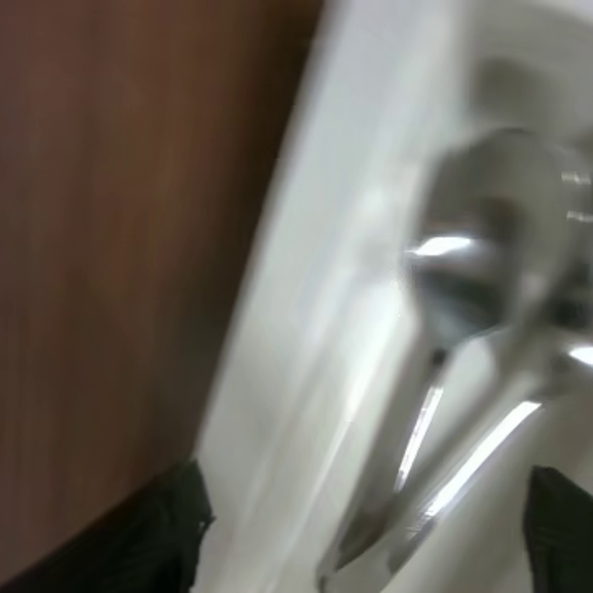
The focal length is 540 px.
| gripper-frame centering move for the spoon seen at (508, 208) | right by 3.9 cm / up by 3.3 cm |
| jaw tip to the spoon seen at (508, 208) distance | 8.5 cm |
